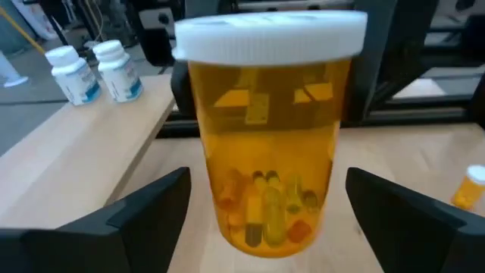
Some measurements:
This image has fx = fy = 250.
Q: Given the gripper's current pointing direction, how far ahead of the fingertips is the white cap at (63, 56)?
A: around 27.6 cm
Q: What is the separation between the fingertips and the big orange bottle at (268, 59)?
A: around 6.7 cm
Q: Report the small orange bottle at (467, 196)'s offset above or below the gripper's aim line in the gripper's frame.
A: 12.4 cm down
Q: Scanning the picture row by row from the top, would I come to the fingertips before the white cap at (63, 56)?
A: no
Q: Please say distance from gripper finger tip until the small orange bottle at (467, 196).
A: around 35.5 cm
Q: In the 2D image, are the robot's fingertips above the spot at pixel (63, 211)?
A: yes
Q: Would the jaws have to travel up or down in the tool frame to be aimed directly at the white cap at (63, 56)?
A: up
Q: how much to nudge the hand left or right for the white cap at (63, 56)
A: 27.5 cm to the left
